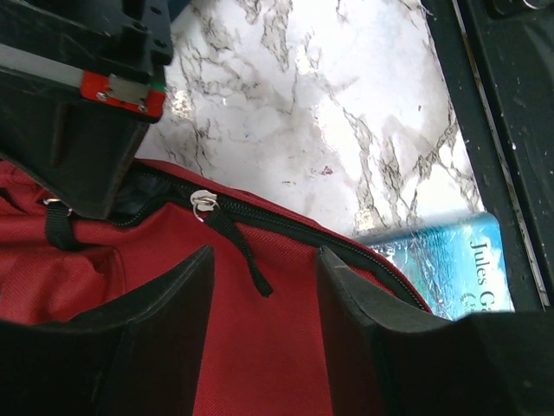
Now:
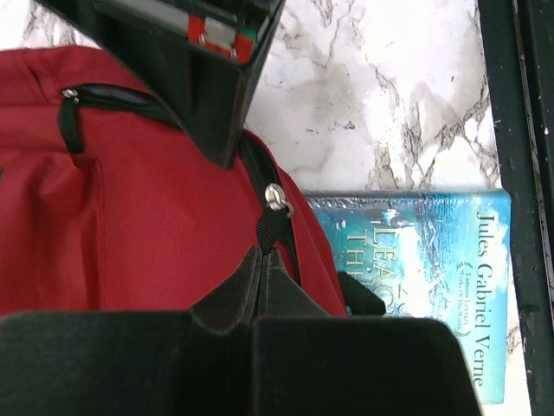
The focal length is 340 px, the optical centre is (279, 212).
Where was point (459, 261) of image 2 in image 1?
[461, 294]
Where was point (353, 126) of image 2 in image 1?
[330, 171]
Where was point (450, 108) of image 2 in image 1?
[422, 138]
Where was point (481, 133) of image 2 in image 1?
[456, 157]
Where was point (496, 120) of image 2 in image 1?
[466, 141]
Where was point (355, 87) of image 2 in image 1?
[325, 130]
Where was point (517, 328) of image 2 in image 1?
hidden
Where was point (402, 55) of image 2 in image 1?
[366, 91]
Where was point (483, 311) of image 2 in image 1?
hidden
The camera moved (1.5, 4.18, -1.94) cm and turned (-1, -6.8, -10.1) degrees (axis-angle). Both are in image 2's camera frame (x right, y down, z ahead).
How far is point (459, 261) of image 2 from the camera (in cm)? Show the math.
In image 1: (461, 294)
Lens distortion: small
Without the rotation = (461, 294) rotated by (1, 6.8, 10.1) degrees = (497, 330)
Shift in y = 330 - 261 = 69 px
Pixels from centre = 330 - 212 = 118 px
Depth = (focal length * move down - pixels from centre * move ahead) / shift = (340 * 4.18 - 118 * (-1.94)) / 69 = (1421.2 - (-228.92)) / 69 = 1650.12 / 69 = 23.9 cm
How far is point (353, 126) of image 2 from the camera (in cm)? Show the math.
In image 1: (330, 171)
Lens distortion: small
Without the rotation = (330, 171) rotated by (1, 6.8, 10.1) degrees = (379, 177)
Shift in y = 177 - 126 = 51 px
Pixels from centre = 177 - 212 = -35 px
Depth = (focal length * move down - pixels from centre * move ahead) / shift = (340 * 4.18 - (-35) * (-1.94)) / 51 = (1421.2 - 67.9) / 51 = 1353.3 / 51 = 26.5 cm
